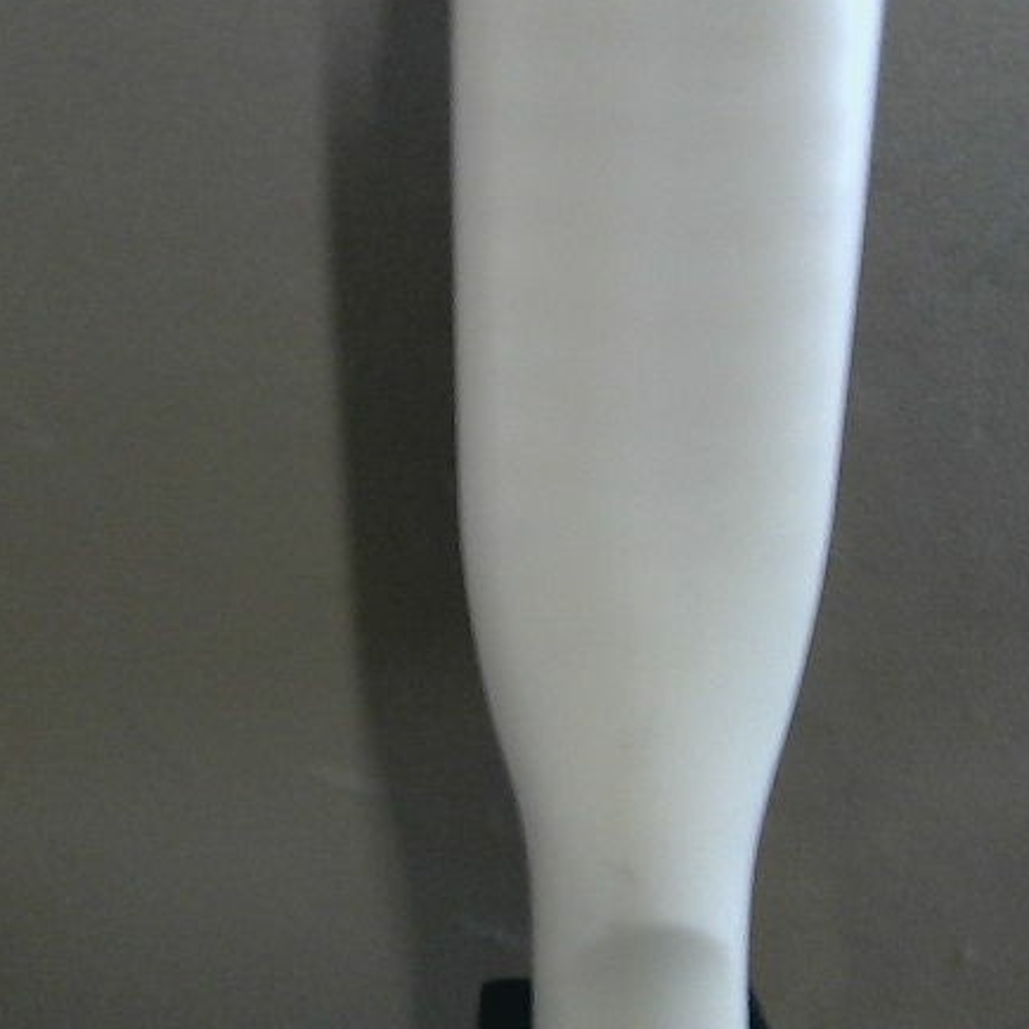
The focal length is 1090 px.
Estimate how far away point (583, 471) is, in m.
0.119
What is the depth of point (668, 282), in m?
0.122
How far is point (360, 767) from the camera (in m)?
0.170
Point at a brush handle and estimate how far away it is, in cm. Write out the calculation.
Pixel: (665, 69)
Endpoints: (460, 461), (836, 461)
Size in the image = 836 - 460 = 376 px
Actual size ≈ 4.5 cm
Depth = focal length · actual size / size in the image = 1090 · 4.5 / 376 = 13.0 cm
